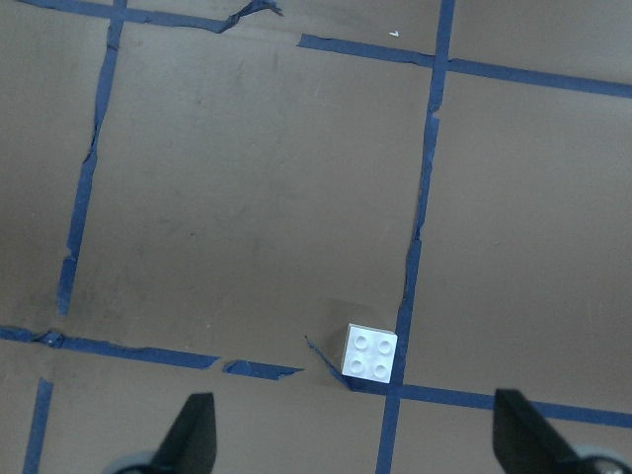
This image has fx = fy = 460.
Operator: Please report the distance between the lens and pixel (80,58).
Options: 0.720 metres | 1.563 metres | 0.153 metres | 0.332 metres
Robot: 0.332 metres
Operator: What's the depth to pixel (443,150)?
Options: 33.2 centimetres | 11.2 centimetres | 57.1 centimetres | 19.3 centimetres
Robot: 33.2 centimetres
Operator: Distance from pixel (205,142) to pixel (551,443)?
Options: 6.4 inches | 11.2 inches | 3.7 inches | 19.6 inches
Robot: 11.2 inches
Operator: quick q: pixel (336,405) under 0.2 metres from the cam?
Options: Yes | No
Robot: No
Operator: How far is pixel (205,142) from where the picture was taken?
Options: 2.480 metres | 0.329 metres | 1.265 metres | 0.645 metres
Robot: 0.329 metres
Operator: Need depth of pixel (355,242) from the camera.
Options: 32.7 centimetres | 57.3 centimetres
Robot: 32.7 centimetres
